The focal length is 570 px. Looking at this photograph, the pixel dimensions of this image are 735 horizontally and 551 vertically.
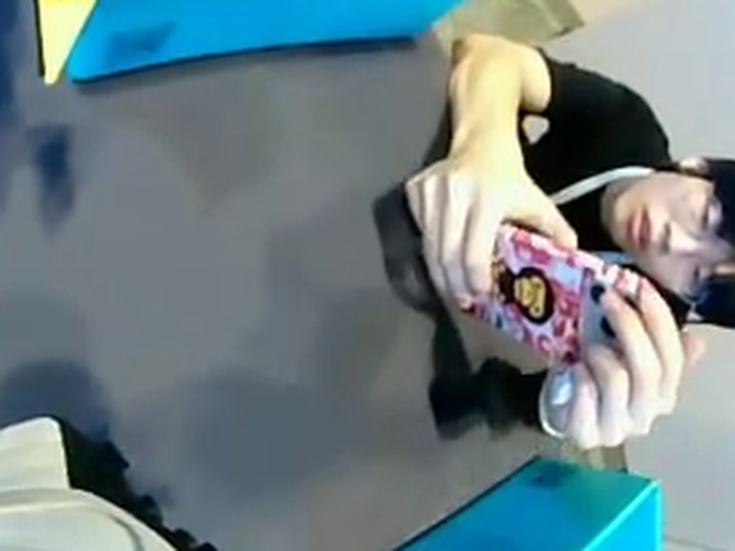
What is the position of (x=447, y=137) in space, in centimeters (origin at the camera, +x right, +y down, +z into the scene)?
(7.6, -12.5, 49.9)

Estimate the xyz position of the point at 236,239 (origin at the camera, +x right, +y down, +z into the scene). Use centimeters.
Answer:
(-8.7, -2.5, 37.4)

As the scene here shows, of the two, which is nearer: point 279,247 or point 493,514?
point 279,247

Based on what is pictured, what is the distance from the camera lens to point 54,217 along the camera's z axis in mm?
309

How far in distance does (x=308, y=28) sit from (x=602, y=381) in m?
0.310

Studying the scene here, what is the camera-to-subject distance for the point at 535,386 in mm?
523

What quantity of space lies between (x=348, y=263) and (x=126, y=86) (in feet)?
0.664

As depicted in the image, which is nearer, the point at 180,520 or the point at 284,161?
the point at 180,520

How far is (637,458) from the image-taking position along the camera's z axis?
68.95 inches

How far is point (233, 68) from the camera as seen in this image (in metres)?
0.393

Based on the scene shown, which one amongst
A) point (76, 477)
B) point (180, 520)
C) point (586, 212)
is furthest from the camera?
point (586, 212)

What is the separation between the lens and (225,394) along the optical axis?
35.4cm

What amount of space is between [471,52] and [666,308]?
0.322 m

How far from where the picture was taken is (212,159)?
373 mm

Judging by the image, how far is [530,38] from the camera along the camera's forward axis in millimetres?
1932

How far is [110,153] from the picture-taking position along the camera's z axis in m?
0.335

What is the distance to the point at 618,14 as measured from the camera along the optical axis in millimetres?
1182

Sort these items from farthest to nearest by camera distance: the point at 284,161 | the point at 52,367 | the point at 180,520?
the point at 284,161, the point at 180,520, the point at 52,367

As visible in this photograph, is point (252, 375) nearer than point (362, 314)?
Yes

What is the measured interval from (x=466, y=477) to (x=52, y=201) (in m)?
0.389

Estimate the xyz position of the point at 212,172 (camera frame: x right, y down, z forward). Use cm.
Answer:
(-10.1, -7.3, 37.2)

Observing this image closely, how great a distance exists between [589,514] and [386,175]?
304mm

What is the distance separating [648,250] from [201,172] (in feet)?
1.579
